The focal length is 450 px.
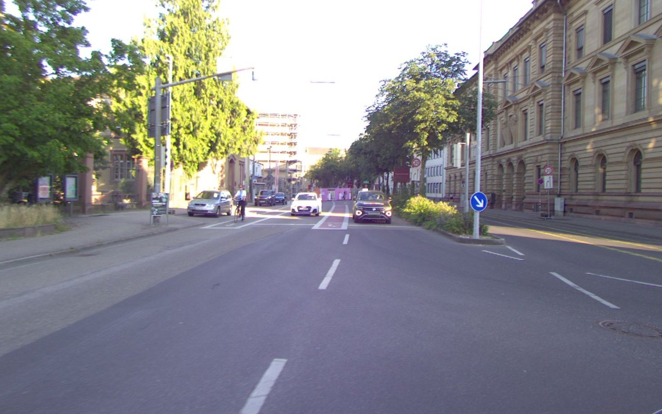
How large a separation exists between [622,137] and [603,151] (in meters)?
2.50

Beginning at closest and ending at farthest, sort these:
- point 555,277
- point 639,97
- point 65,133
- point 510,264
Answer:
point 555,277 < point 510,264 < point 65,133 < point 639,97

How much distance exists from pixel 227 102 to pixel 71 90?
20.6 m

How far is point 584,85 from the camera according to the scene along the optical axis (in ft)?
107

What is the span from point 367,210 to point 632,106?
18411mm

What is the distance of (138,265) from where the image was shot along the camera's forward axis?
8.74 metres

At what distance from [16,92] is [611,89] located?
33232 mm

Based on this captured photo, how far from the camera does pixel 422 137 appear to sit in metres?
26.0

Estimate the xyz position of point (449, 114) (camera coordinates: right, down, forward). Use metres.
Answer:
(6.22, -4.67, 23.75)

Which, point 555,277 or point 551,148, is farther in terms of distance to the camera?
point 551,148

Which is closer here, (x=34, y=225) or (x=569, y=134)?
(x=34, y=225)

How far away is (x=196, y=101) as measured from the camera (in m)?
30.0

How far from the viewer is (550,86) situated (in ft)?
119

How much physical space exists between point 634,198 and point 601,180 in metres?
3.67

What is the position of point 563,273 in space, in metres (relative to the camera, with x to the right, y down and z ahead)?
(4.37, 1.20, 8.71)

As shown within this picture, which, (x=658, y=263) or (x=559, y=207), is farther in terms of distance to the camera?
(x=559, y=207)

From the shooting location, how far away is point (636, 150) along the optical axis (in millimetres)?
27354

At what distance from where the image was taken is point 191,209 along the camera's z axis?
23.6 meters

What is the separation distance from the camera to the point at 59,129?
1294 cm

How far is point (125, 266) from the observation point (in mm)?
8670

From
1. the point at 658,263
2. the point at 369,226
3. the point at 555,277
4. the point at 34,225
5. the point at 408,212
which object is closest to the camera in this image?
the point at 555,277

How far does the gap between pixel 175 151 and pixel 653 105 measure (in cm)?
2934

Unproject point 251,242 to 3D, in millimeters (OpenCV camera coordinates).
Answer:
(-2259, 966, 12501)
